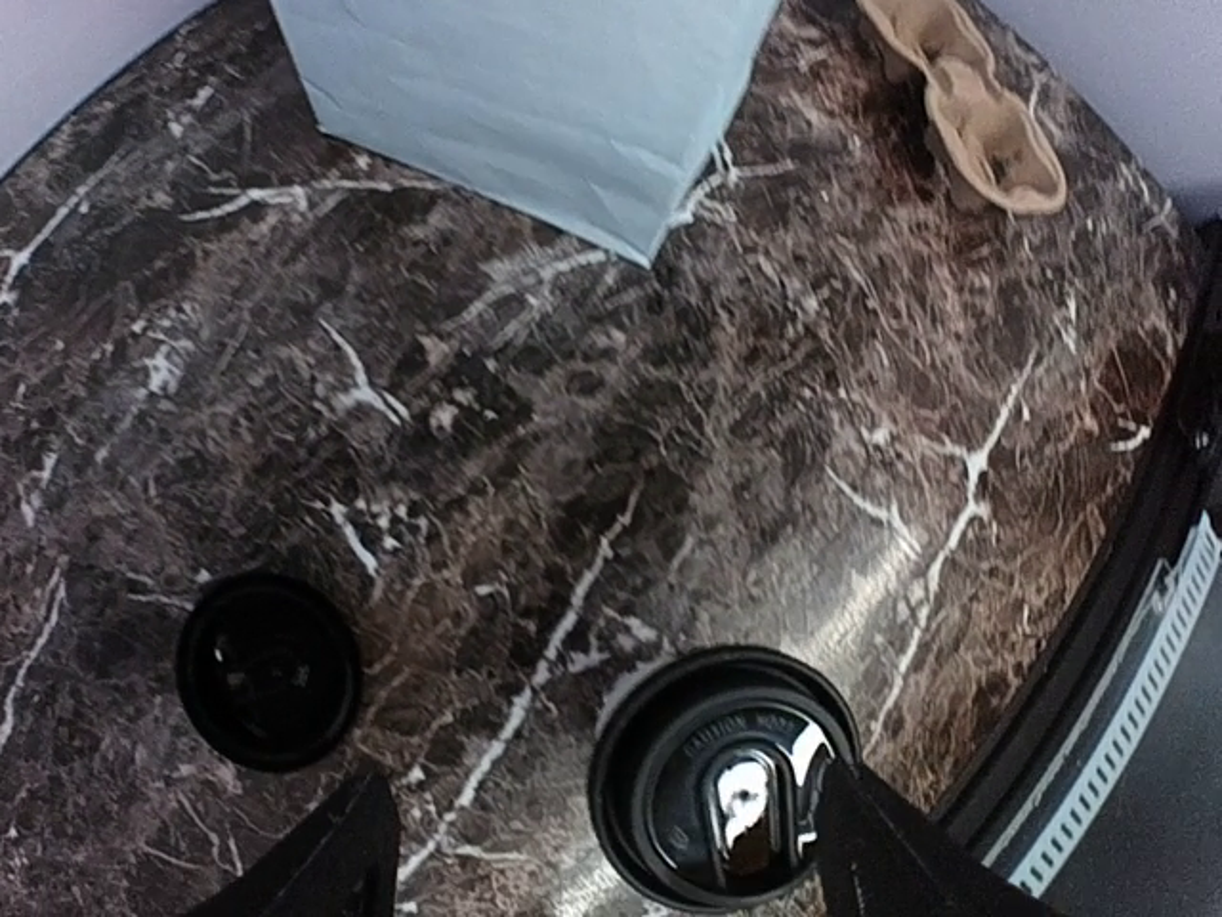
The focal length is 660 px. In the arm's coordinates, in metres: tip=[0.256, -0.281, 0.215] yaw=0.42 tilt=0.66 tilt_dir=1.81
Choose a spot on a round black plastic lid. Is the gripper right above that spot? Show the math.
Round black plastic lid: at (270, 660)
Spot straight below the gripper: (548, 680)
Gap right in the picture ≈ -0.129 m
Gap up in the picture ≈ 0.005 m
Picture right, in the arm's axes = (cos(yaw), sin(yaw)) = (cos(0.42), sin(0.42)) = (0.913, 0.408)
Picture up, in the arm's axes = (-sin(yaw), cos(yaw)) = (-0.408, 0.913)
Move = gap right × picture right + gap up × picture up = -0.129 × (0.913, 0.408) + 0.005 × (-0.408, 0.913) = (-0.120, -0.048) m
New position = tip + move = (0.256, -0.281) + (-0.120, -0.048) = (0.136, -0.329) m
Distance to move = √((-0.120)² + (-0.048)²) = 0.129 m
Lined up (within 0.02 m)? 0.129 ≥ 0.02, so no
